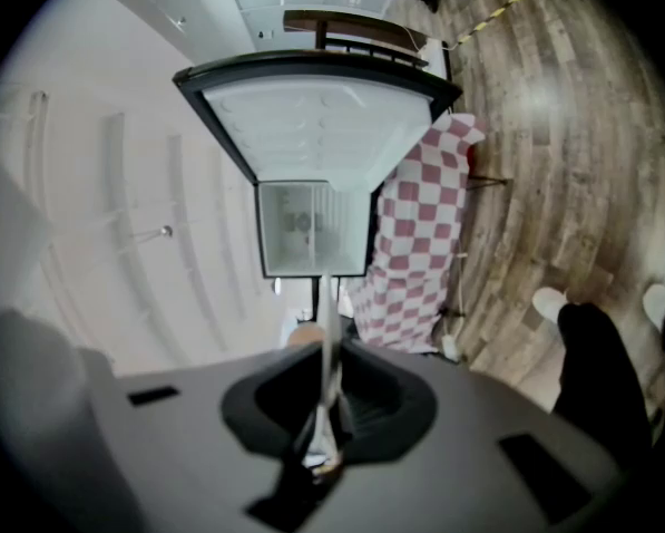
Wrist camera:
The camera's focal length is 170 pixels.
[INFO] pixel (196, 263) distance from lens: 3017mm
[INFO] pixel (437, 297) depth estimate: 723mm
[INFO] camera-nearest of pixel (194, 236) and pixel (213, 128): pixel (213, 128)
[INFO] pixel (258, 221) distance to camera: 587mm
